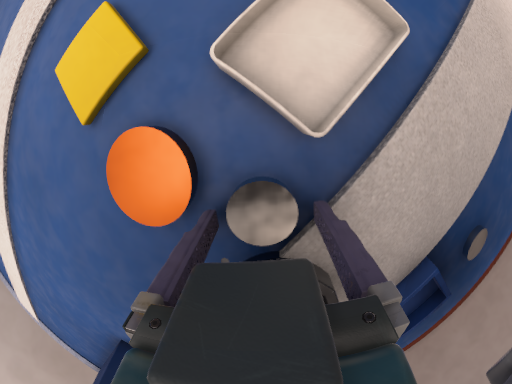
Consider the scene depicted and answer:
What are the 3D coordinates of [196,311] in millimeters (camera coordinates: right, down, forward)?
(-12, 23, 34)

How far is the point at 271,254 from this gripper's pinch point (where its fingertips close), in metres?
0.046

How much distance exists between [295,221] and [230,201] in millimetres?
57

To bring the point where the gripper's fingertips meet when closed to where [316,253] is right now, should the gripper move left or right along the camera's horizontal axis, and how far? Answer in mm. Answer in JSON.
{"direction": "right", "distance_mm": 49}

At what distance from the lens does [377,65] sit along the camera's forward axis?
0.365 ft

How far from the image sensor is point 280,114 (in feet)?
0.501

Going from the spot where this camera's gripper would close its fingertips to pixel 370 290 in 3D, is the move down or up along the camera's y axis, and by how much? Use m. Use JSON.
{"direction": "down", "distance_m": 0.021}

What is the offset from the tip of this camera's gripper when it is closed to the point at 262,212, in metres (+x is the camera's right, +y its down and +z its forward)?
(-0.002, -0.002, -0.002)

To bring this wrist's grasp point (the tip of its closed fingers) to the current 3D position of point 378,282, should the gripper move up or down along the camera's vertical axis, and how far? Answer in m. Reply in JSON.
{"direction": "down", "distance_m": 0.019}

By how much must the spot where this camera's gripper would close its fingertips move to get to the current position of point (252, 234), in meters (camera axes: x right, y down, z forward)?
(-0.011, 0.018, 0.006)

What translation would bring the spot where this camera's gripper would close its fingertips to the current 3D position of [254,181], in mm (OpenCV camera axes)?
(-9, -27, -10)

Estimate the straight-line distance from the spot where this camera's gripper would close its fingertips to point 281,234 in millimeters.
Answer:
23

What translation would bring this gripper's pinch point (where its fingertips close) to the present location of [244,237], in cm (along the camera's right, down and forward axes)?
(-1.8, 2.1, 0.7)

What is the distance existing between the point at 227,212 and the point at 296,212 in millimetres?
57

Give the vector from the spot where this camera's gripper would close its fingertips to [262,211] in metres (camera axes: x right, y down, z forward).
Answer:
(-0.002, -0.003, -0.002)

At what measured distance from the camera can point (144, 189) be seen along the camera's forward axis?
15.8 centimetres

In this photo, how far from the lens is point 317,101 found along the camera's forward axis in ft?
0.473

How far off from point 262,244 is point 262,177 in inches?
2.34

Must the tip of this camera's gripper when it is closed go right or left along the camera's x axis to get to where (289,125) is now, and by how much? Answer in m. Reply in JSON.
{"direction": "right", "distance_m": 0.019}

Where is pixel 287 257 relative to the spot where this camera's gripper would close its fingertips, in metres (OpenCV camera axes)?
(0.022, 0.042, 0.013)
